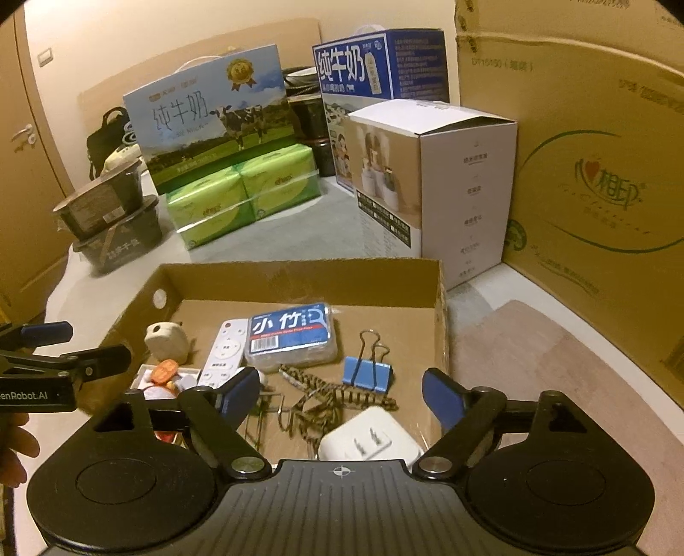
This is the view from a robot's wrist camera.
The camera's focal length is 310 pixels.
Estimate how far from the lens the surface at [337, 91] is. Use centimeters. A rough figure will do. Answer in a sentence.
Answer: The picture puts the surface at [337, 91] at a depth of 42 cm.
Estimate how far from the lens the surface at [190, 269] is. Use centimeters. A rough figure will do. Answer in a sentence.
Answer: The picture puts the surface at [190, 269] at a depth of 35 cm.
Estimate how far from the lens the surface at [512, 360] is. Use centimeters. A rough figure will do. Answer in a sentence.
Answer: The picture puts the surface at [512, 360] at a depth of 26 cm.
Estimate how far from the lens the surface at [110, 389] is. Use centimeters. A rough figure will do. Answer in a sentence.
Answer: The picture puts the surface at [110, 389] at a depth of 27 cm.
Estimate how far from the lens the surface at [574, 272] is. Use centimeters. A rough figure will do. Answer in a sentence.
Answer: The picture puts the surface at [574, 272] at a depth of 26 cm.
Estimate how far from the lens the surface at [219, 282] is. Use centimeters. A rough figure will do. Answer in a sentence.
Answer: The picture puts the surface at [219, 282] at a depth of 35 cm.
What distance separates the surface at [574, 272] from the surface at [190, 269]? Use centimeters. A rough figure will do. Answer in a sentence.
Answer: The actual distance between the surface at [574, 272] and the surface at [190, 269] is close to 42 cm.
